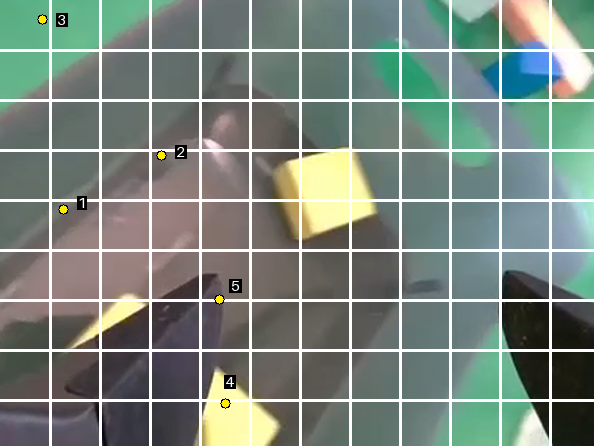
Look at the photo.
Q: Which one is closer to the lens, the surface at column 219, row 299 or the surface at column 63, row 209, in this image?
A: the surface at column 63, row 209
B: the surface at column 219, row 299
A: B
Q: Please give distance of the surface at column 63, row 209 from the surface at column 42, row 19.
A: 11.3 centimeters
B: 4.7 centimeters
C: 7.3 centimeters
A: C
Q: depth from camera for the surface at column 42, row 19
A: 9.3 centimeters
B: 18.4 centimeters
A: B
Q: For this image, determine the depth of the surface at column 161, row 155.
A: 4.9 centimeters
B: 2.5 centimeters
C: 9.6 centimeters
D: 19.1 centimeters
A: D
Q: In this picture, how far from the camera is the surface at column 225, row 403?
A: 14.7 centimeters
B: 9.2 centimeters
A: A
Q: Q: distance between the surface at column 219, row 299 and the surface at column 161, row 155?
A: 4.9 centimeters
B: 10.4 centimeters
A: B
